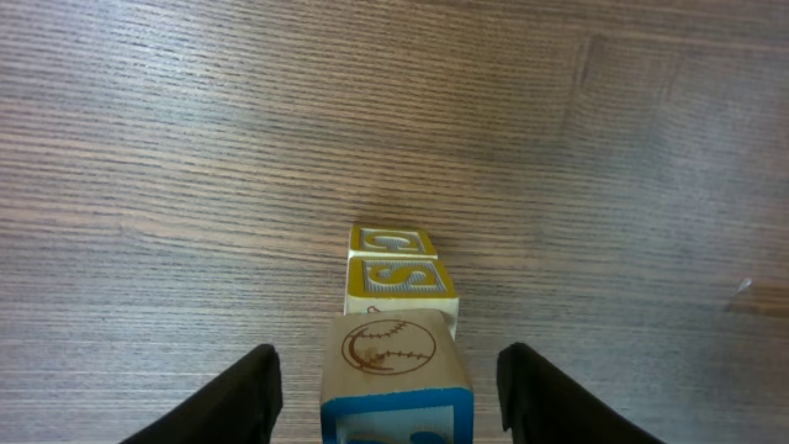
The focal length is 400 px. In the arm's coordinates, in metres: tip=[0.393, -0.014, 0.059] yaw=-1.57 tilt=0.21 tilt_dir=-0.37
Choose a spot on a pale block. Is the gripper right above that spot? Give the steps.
Pale block: pixel (376, 241)
Spot straight below the gripper: (391, 364)
Gap right in the picture ≈ -0.001 m
Gap up in the picture ≈ 0.014 m
Picture right, in the arm's axes = (cos(yaw), sin(yaw)) = (cos(-1.57), sin(-1.57)) = (0.001, -1.000)
Picture up, in the arm's axes = (-sin(yaw), cos(yaw)) = (1.000, 0.001)
Move = gap right × picture right + gap up × picture up = -0.001 × (0.001, -1.000) + 0.014 × (1.000, 0.001) = (0.014, 0.001) m
New position = tip + move = (0.393, -0.014) + (0.014, 0.001) = (0.407, -0.013) m
Length of the move = √(0.014² + 0.001²) = 0.014 m
Lined up (within 0.02 m)? 0.014 < 0.02, so yes
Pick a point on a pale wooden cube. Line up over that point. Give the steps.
Pale wooden cube: pixel (396, 392)
Spot straight below the gripper: (391, 364)
Gap right in the picture ≈ 0.000 m
Gap up in the picture ≈ 0.008 m, ignoring height (the point only appears below the landing spot because of the viewpoint)
Picture right, in the arm's axes = (cos(yaw), sin(yaw)) = (cos(-1.57), sin(-1.57)) = (0.001, -1.000)
Picture up, in the arm's axes = (-sin(yaw), cos(yaw)) = (1.000, 0.001)
Move = gap right × picture right + gap up × picture up = 0.000 × (0.001, -1.000) + 0.008 × (1.000, 0.001) = (0.008, 0.000) m
New position = tip + move = (0.393, -0.014) + (0.008, 0.000) = (0.401, -0.014) m
Length of the move = √(0.008² + 0.000²) = 0.008 m
Lined up before the move (within 0.02 m)? 0.008 < 0.02, so yes
